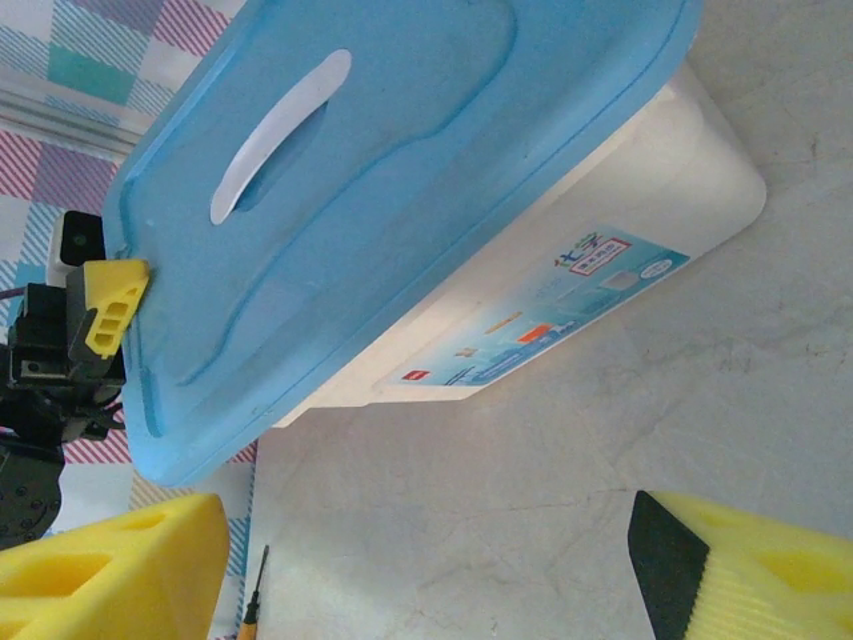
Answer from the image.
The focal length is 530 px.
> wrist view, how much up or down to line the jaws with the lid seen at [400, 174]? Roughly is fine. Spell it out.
Up thirty-four millimetres.
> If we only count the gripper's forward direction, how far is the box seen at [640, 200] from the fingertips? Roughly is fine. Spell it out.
One hundred sixty-three millimetres.
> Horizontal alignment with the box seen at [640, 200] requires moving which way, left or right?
Right.
